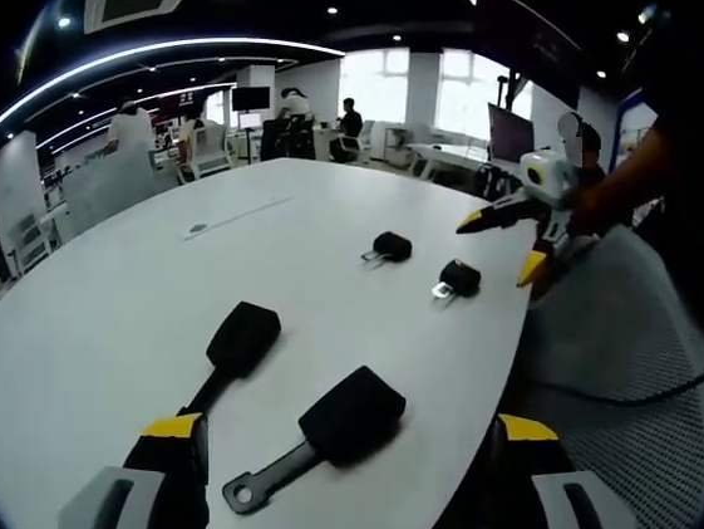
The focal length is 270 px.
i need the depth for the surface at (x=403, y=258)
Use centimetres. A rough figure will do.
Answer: 41
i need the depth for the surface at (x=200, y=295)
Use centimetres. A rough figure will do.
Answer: 32
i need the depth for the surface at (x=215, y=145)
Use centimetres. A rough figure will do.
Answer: 246
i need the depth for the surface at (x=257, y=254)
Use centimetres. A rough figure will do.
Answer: 41
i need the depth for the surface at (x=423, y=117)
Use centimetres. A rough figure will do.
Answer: 437
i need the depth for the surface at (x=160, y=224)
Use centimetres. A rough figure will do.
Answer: 54
